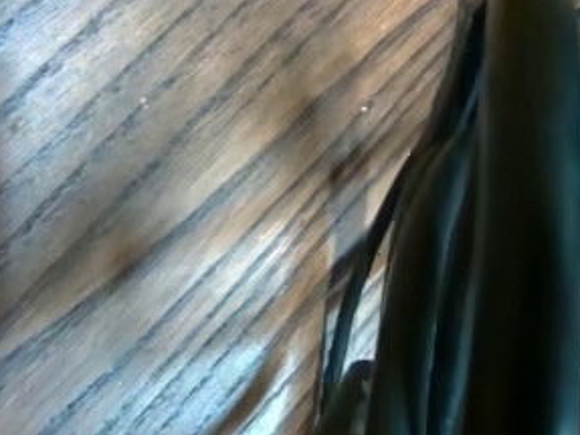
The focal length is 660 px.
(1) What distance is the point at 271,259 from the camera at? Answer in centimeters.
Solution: Approximately 13.3 centimeters.
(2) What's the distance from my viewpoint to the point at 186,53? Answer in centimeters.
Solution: Around 11.7 centimeters.
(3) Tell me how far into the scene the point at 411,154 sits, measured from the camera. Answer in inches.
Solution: Depth: 5.8 inches.
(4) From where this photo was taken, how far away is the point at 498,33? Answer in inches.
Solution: 2.3 inches from the camera.
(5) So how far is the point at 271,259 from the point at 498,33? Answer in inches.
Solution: 3.3 inches or so.
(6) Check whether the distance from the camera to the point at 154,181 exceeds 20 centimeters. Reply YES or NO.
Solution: NO
